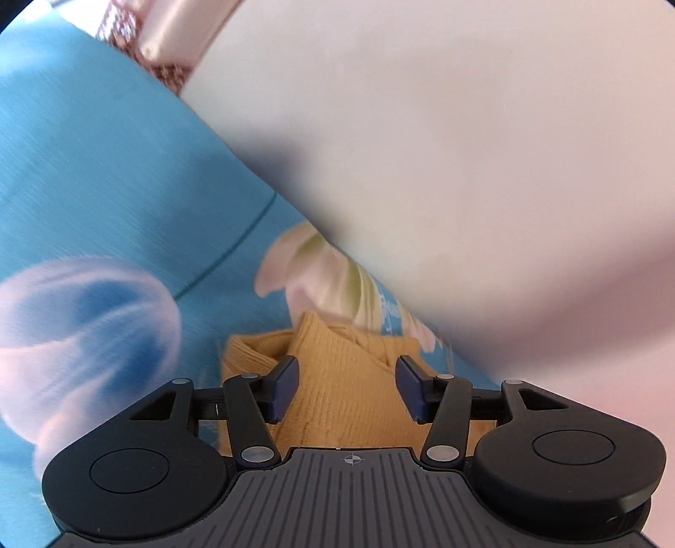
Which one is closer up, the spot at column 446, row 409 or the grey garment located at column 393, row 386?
This image doesn't seem to have a grey garment in it.
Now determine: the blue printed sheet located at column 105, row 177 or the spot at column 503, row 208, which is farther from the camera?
The farther one is the spot at column 503, row 208.
